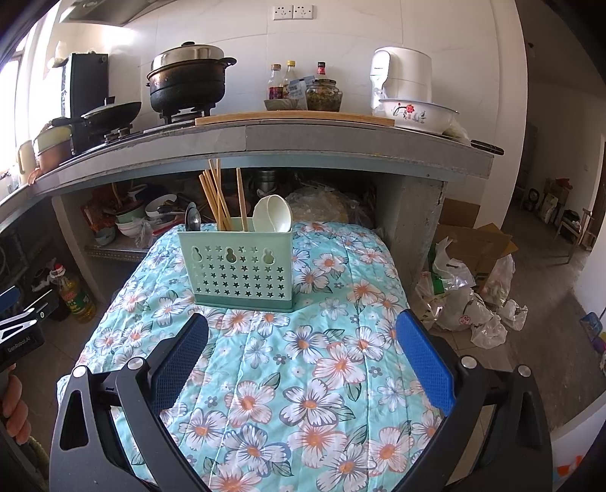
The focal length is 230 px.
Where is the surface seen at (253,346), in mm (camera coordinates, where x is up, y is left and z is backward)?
(-144, 70, -322)

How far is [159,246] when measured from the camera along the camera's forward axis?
54.1 centimetres

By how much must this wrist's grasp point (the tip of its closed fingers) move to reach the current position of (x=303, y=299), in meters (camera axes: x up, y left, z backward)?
(-0.050, -0.004, -0.274)

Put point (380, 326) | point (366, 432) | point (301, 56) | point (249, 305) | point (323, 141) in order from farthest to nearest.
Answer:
1. point (301, 56)
2. point (323, 141)
3. point (249, 305)
4. point (380, 326)
5. point (366, 432)

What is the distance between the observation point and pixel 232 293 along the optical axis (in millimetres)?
376

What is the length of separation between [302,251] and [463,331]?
36.52 inches

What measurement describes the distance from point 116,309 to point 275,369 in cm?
35.3

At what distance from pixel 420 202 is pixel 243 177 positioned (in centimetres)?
73.0

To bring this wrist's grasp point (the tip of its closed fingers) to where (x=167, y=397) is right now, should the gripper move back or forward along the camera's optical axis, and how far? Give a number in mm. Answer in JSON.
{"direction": "back", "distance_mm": 65}

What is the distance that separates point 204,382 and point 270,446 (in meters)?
0.129

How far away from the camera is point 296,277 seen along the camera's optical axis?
450 mm

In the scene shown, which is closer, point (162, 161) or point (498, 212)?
point (162, 161)

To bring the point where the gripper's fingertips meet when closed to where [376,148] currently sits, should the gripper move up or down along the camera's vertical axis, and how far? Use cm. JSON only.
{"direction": "up", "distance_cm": 25.2}

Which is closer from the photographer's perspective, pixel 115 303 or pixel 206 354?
pixel 206 354

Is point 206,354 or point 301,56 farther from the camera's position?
point 301,56

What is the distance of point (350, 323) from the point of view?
0.353 m

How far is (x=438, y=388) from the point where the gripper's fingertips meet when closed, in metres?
0.084

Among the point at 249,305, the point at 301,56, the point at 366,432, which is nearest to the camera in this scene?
the point at 366,432

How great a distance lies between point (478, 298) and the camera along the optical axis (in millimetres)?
846

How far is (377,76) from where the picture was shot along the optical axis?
57.9 cm

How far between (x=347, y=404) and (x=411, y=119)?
577 mm

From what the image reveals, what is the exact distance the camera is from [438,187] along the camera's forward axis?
20.77 inches

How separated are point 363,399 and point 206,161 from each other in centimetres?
56.2

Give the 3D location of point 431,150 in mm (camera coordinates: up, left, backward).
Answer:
(223, -294, -430)

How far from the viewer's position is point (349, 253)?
0.512 metres

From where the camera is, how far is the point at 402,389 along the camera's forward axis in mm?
249

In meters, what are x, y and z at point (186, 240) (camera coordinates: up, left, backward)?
(0.015, 0.177, -0.333)
